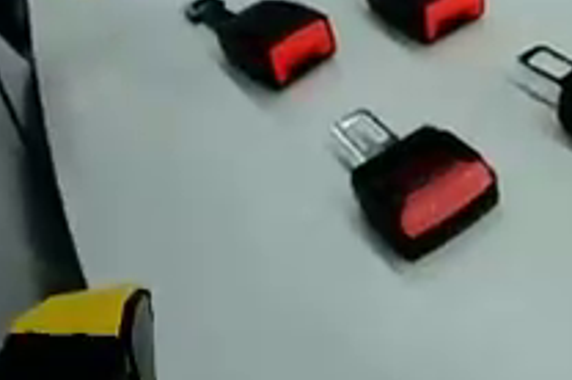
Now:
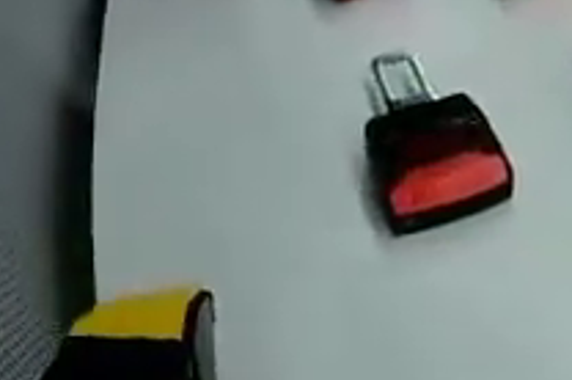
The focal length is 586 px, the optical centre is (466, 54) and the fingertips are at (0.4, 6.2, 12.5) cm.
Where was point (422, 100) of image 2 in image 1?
[392, 142]
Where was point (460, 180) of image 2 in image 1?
[455, 192]
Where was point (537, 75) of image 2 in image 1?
[480, 99]
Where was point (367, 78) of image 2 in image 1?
[331, 140]
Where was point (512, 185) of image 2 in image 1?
[497, 187]
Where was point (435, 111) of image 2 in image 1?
[410, 145]
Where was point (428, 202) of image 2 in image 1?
[434, 219]
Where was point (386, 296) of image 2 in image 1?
[415, 315]
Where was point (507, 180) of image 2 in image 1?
[493, 182]
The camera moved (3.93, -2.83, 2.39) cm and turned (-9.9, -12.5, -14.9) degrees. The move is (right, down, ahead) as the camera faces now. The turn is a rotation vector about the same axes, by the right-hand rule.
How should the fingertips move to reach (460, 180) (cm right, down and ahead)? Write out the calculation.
Match in image 1: (455, 192)
Lens distortion: small
Corrected for the turn = (455, 192) rotated by (9.9, 12.5, 14.9) degrees = (560, 99)
Shift in x = 560 − 460 = 100 px
Pixels from centre = 560 − 466 = 94 px
Depth = (focal length × move right − pixels from centre × move ahead) ÷ shift = (586 × 3.93 − 94 × 2.39) ÷ 100 = (2302.98 − 224.66) ÷ 100 = 2078.32 ÷ 100 = 20.8 cm
Right of the camera = (x − centre x) × depth ÷ focal length = (460 − 466) × 20.8 ÷ 586 = -0.2 cm
Down from the camera = (y − centre y) × depth ÷ focal length = (180 − 54) × 20.8 ÷ 586 = 4.5 cm
From the fingertips = (right, down, depth) − fingertips = (-0.2, 4.5, 20.8) − (0.4, 6.2, 12.5) = (-0.6, -1.7, 8.3) cm
Would closing now pinch that exact spot? no
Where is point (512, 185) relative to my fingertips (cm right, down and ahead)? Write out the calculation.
Match in image 1: (497, 187)
Lens distortion: small
Corrected for the turn = (497, 187) rotated by (9.9, 12.5, 14.9) degrees = (602, 107)
Shift in x = 602 − 512 = 90 px
Pixels from centre = 602 − 466 = 136 px
Depth = (focal length × move right − pixels from centre × move ahead) ÷ shift = (586 × 3.93 − 136 × 2.39) ÷ 90 = (2302.98 − 325.04) ÷ 90 = 1977.94 ÷ 90 = 22.0 cm
Right of the camera = (x − centre x) × depth ÷ focal length = (512 − 466) × 22.0 ÷ 586 = 1.7 cm
Down from the camera = (y − centre y) × depth ÷ focal length = (185 − 54) × 22.0 ÷ 586 = 4.9 cm
From the fingertips = (right, down, depth) − fingertips = (1.7, 4.9, 22.0) − (0.4, 6.2, 12.5) = (1.3, -1.3, 9.5) cm
Would closing now pinch that exact spot? no
